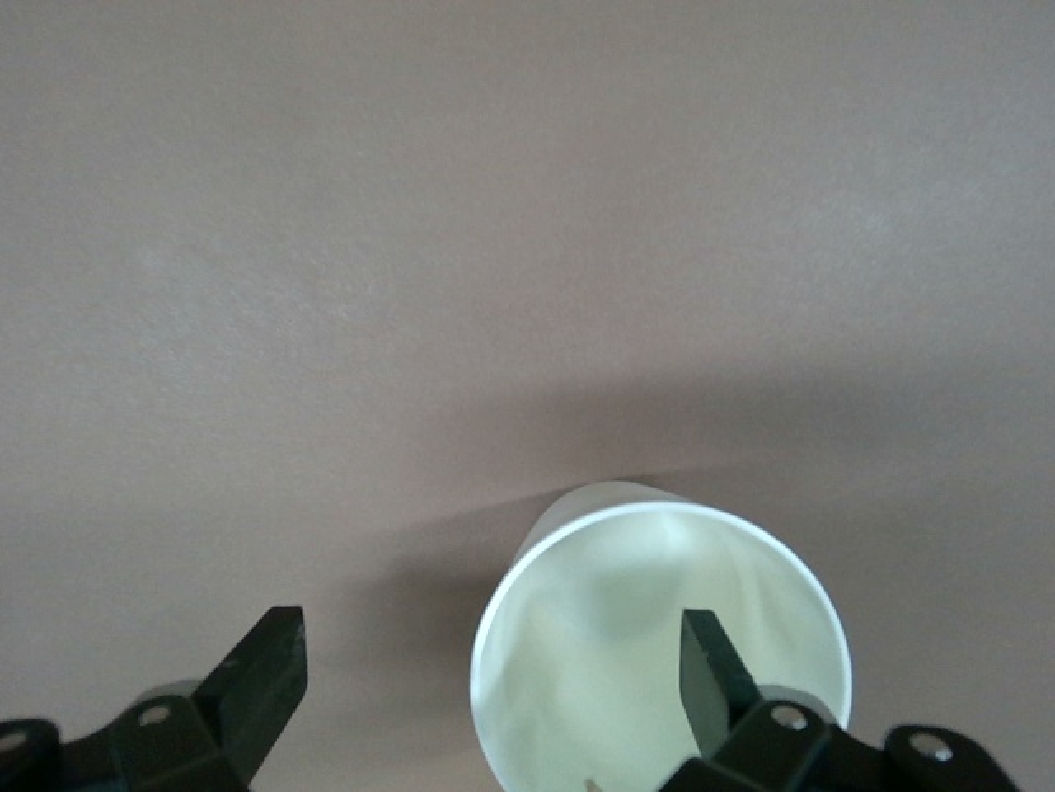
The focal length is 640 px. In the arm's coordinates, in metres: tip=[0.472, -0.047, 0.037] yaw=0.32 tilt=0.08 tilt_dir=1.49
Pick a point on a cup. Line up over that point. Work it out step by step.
Cup: at (577, 650)
Going straight down, the gripper lands at: (492, 645)
Error right in the image: about 0.025 m
Error up in the image: about -0.016 m
Image right, in the arm's axes = (cos(yaw), sin(yaw)) = (cos(0.32), sin(0.32)) = (0.949, 0.315)
Image up, in the arm's axes = (-sin(yaw), cos(yaw)) = (-0.315, 0.949)
Move = error right * image right + error up * image up = 0.025 * (0.949, 0.315) + (-0.016) * (-0.315, 0.949) = (0.029, -0.007) m
New position = tip + move = (0.472, -0.047) + (0.029, -0.007) = (0.501, -0.054) m
Distance to move = sqrt(0.029^2 + (-0.007)^2) = 0.030 m
Lined up already (within 0.02 m)? 0.030 >= 0.02, so no
